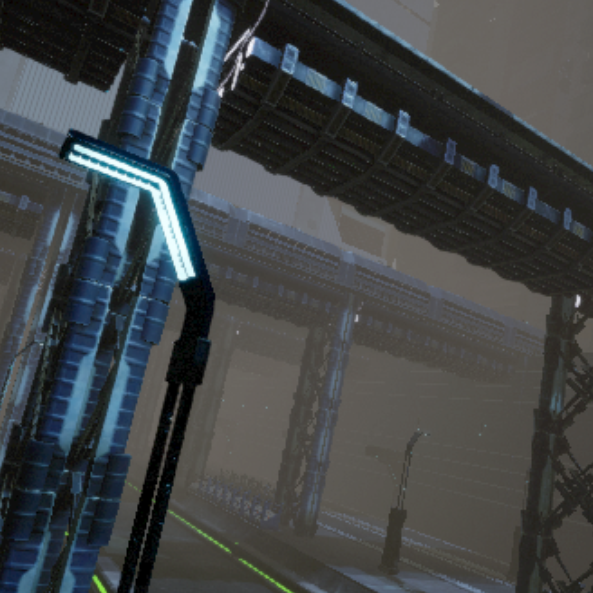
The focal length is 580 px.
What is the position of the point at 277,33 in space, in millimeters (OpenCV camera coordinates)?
(-320, -4683, 10684)

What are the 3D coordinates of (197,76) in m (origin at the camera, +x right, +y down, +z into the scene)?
(-1.60, -3.57, 9.77)

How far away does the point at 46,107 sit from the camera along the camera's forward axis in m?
47.5

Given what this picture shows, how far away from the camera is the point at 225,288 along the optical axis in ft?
86.8

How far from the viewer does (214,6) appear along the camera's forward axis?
1006 centimetres

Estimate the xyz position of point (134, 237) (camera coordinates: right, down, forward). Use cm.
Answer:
(-316, -112, 1158)

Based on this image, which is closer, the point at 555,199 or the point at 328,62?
the point at 328,62

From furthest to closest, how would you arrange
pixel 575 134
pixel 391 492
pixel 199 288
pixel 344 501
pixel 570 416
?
pixel 575 134 > pixel 344 501 > pixel 391 492 > pixel 570 416 > pixel 199 288

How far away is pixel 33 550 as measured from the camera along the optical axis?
7767 mm

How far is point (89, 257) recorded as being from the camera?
858 cm

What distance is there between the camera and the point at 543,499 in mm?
16584

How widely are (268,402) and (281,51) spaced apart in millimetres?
53250

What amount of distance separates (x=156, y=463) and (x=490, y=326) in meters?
32.5

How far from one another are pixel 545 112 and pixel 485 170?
54.7m

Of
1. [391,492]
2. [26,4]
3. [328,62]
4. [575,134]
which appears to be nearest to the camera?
[26,4]

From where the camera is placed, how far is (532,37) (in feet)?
212

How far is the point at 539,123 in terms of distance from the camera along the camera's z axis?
5950 centimetres

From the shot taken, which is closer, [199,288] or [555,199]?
[199,288]

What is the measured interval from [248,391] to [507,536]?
38701 millimetres

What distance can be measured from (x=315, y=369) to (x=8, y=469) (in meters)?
20.2

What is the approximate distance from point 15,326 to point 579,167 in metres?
19.2

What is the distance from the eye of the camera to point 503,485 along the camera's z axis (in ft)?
108

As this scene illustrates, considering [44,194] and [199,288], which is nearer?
[199,288]
